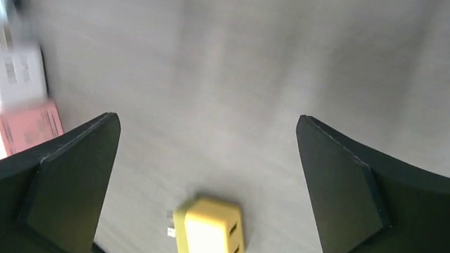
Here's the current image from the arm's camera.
you're the gripper. is the yellow plug at (208, 231) less than 6.1 cm from your fingertips? Write 1 for yes and 0 for no. 0
